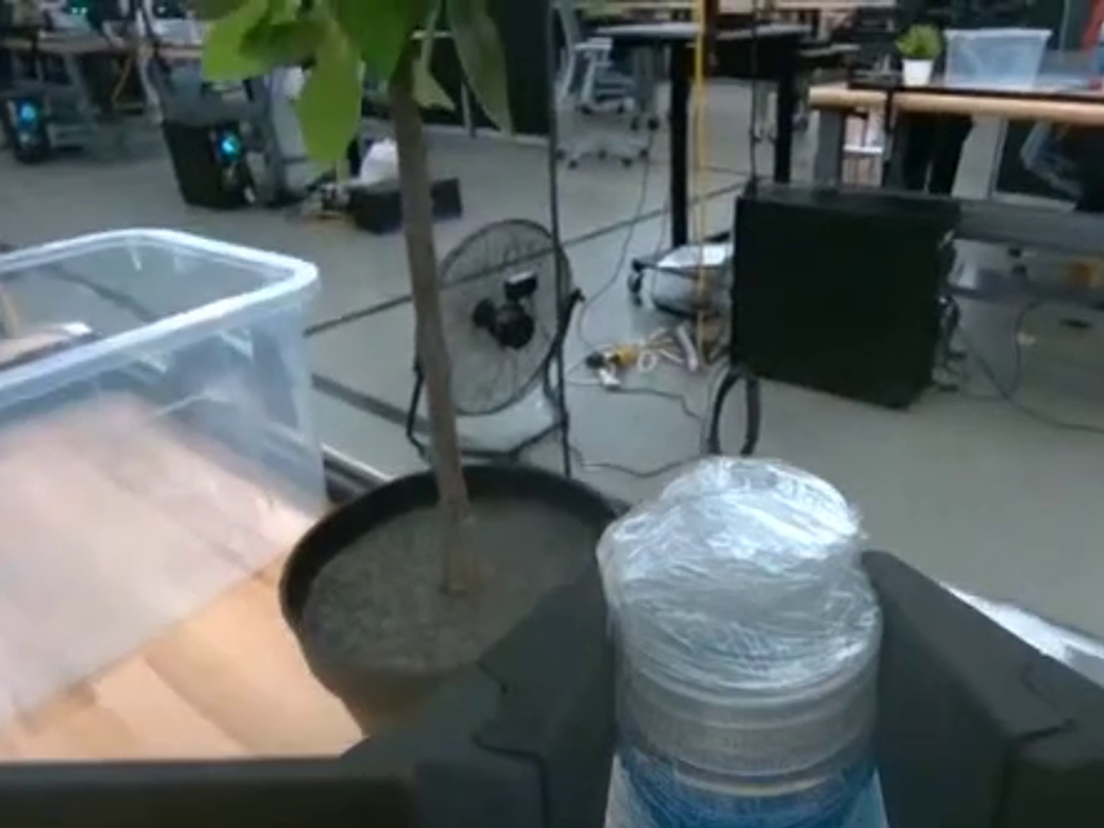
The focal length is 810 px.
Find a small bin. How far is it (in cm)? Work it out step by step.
Position in the image: (995, 53)
Edge pixels: (948, 58), (1040, 58)
Span in pixels = 1040 - 948 = 92 px
Physical span ~ 26.3 cm
Distance = focal length * physical span / span in pixels = 810 * 26.3 / 92 = 231.6 cm
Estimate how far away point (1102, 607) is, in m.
1.651
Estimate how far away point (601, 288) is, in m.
3.265
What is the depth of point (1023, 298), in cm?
248.9
